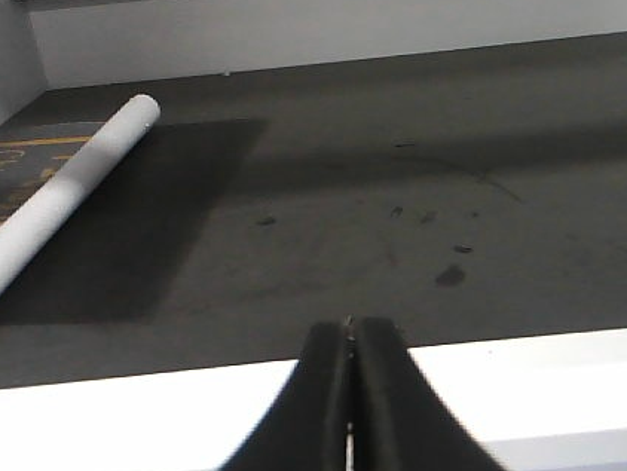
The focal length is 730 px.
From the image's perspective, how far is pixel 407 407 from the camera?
0.088 metres

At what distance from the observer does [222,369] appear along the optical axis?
0.377 m

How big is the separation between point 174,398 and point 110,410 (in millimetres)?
31

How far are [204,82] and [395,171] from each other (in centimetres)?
46.4

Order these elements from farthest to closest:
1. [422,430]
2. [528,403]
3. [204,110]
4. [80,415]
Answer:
[204,110], [80,415], [528,403], [422,430]

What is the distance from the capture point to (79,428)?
35.8 centimetres

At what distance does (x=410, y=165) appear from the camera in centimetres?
64.8

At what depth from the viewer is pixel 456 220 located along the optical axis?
53.8 centimetres

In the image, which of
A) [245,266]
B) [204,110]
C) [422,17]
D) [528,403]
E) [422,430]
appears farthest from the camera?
[422,17]

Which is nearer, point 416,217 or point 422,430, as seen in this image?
point 422,430

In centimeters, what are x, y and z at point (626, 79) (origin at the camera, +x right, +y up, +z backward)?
(35.5, 17.7, -80.5)

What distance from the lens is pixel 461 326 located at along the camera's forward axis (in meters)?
0.420

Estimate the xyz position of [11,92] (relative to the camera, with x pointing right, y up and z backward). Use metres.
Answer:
(-0.392, 0.186, -0.961)

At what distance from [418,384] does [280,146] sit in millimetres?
651

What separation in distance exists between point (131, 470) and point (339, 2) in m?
0.798

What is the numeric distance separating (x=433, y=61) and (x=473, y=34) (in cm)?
9.3

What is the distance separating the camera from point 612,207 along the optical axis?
0.529 meters

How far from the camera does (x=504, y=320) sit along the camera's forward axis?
16.57 inches

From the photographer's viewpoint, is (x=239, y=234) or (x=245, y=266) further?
(x=239, y=234)

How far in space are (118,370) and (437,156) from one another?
0.356m

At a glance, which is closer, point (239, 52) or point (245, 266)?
point (245, 266)

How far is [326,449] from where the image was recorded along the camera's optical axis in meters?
0.080

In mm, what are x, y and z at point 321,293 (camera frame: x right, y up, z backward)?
(5, -37, -470)
